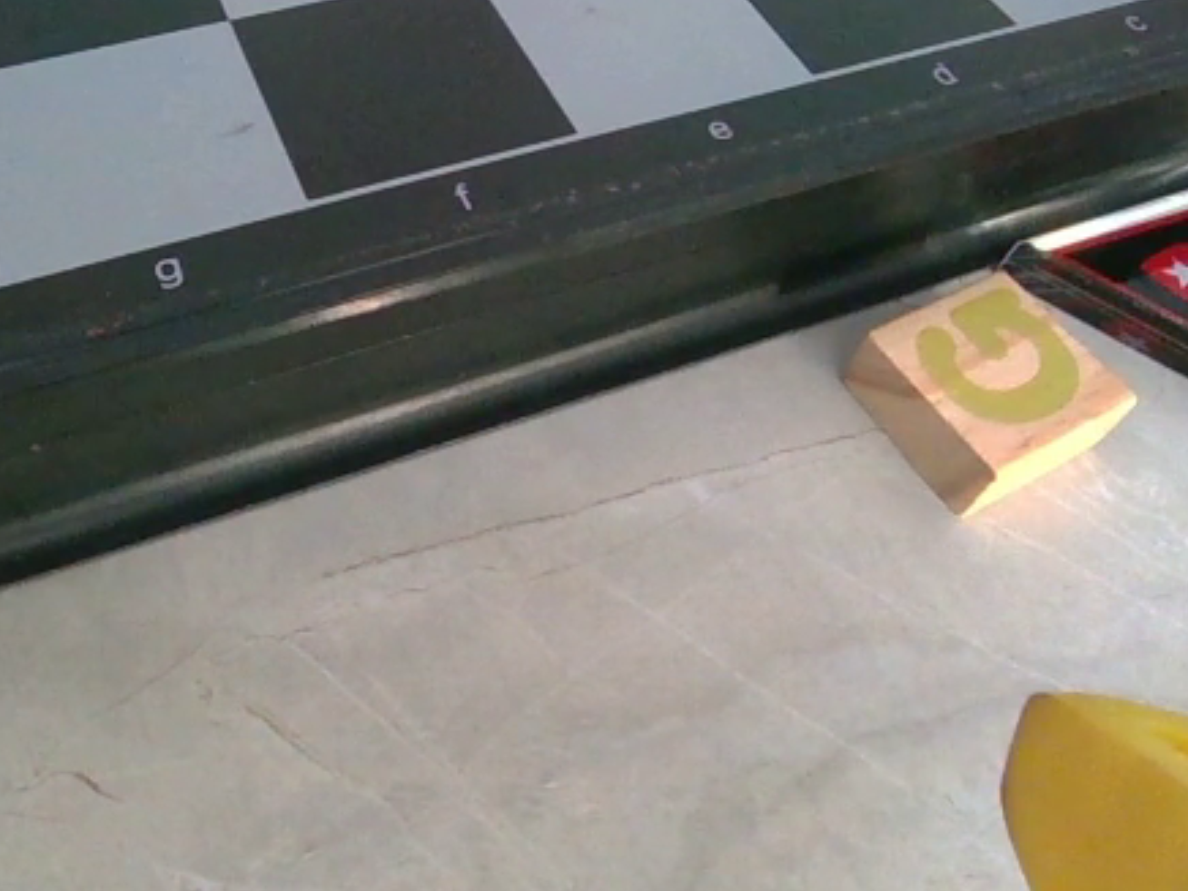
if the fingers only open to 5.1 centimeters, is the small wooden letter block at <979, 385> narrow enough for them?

Yes.

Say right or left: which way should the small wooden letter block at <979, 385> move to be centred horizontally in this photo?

Left.

